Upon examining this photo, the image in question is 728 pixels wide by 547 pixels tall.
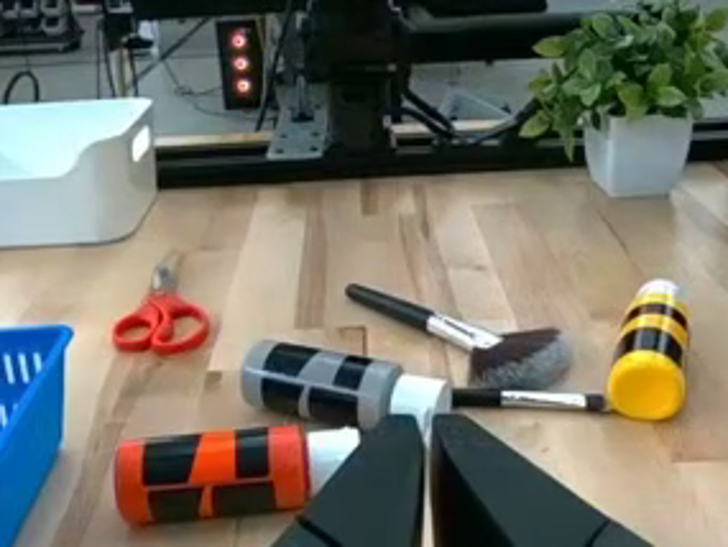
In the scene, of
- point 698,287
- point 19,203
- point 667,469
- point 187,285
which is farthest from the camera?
point 19,203

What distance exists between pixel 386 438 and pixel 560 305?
420 mm

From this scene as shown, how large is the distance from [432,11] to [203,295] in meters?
0.804

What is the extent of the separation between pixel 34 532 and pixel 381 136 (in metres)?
0.491

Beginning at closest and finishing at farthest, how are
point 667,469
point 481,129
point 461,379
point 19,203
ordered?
point 667,469, point 461,379, point 19,203, point 481,129

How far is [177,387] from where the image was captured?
43.7cm

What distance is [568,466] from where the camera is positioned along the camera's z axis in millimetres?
360

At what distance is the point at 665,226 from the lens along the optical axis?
607 millimetres

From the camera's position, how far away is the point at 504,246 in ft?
1.924

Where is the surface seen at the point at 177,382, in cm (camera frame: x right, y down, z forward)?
(-10.1, 5.9, 44.2)

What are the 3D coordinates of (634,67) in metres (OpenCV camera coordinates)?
(0.196, -0.149, 0.607)

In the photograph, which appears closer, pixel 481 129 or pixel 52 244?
pixel 52 244

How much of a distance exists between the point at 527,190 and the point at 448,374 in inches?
11.83

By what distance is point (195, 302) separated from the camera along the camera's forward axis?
1.731 feet

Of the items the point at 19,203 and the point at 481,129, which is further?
the point at 481,129

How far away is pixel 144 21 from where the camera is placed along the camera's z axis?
121.8 centimetres

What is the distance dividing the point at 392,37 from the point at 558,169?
188 millimetres

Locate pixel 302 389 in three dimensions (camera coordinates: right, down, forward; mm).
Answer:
(-29, 54, 381)

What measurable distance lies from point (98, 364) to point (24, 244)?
0.209 metres

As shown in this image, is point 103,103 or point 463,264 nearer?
point 463,264

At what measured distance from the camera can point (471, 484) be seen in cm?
8.4

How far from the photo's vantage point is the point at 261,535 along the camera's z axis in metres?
0.330

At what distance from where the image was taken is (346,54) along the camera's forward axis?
0.692 m
